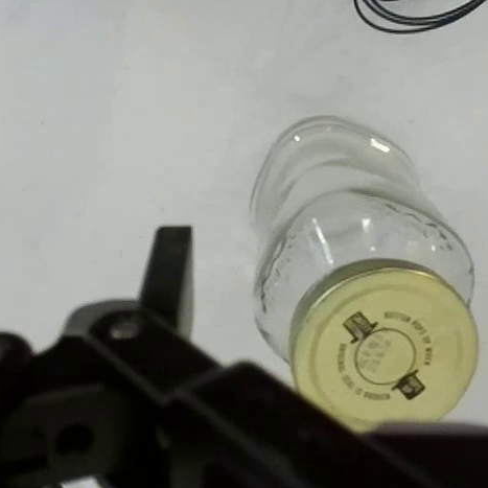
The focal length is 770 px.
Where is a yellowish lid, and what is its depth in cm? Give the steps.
Pixel: (382, 331)
Opposite edges: (290, 355), (476, 330)
Apparent size = sqrt((476 - 290)^2 + (355 - 330)^2) = 188 px
Actual size ≈ 6.3 cm
Distance from the camera = focal length * actual size / apparent size = 770 * 6.3 / 188 = 25.8 cm
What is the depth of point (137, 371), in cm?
10.5
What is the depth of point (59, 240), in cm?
44.1
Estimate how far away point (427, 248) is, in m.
0.28
